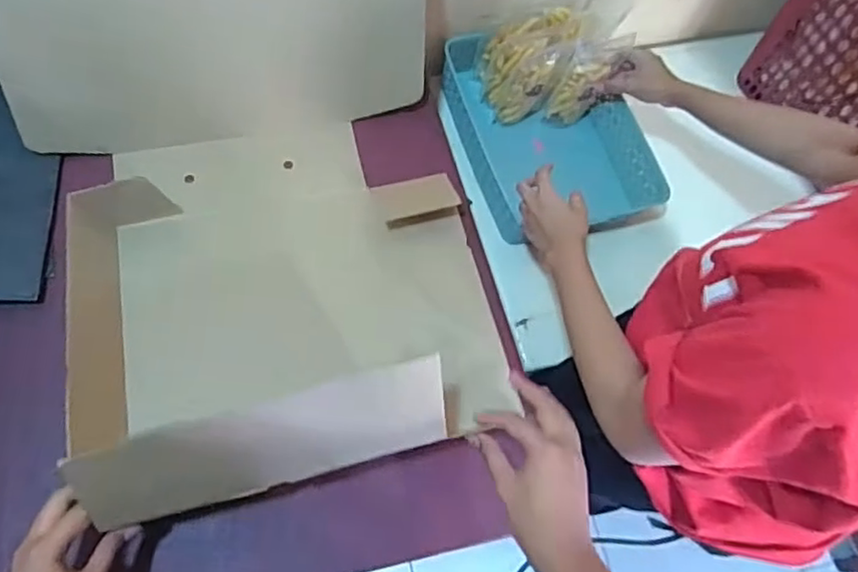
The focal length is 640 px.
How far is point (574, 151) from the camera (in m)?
0.881
